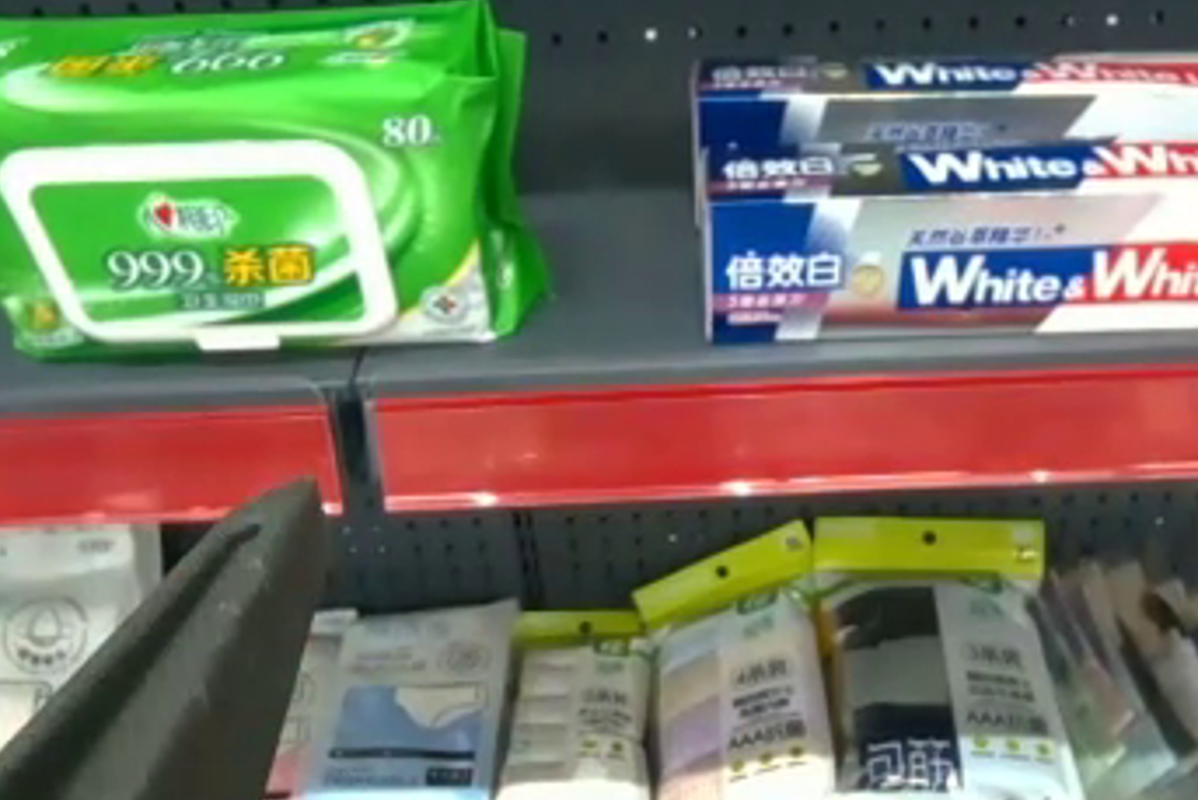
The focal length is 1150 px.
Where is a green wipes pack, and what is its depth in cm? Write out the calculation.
Position in the image: (225, 176)
Endpoints: (184, 19), (196, 348)
Span in the image = sqrt((196 - 184)^2 + (348 - 19)^2) = 329 px
Real span ≈ 10.9 cm
Distance = focal length * real span / span in the image = 1150 * 10.9 / 329 = 38.1 cm
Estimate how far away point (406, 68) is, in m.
0.353
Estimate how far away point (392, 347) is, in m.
0.430
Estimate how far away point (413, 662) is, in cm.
80.0
